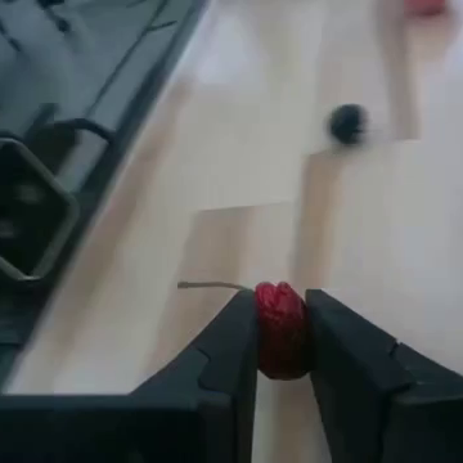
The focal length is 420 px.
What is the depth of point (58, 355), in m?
0.146
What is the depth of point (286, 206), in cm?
15.4
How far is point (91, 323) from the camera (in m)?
0.150
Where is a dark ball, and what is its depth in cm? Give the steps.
Location: (349, 116)
Opposite edges: (347, 104), (347, 144)
Size in pixels = 144 - 104 = 40 px
True size: about 1.5 cm
Depth = focal length * true size / size in pixels = 420 * 1.5 / 40 = 15.8 cm
